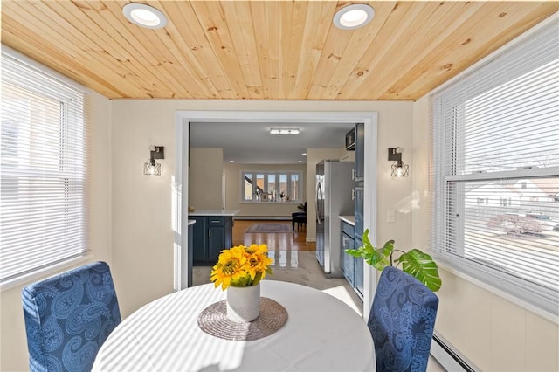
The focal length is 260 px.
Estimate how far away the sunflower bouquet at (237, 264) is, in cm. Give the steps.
Opposite edges: (211, 271), (272, 262)
Actual size ~ 28.7 cm
Size in the image = sqrt((272 - 211)**2 + (271 - 262)**2) = 62 px
Distance = focal length * actual size / size in the image = 260 * 28.7 / 62 = 120.4 cm
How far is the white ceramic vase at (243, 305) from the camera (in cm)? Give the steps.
Opposite edges: (243, 287), (243, 322)
Actual size ~ 16.8 cm
Size in the image = 322 - 287 = 35 px
Distance = focal length * actual size / size in the image = 260 * 16.8 / 35 = 124.8 cm
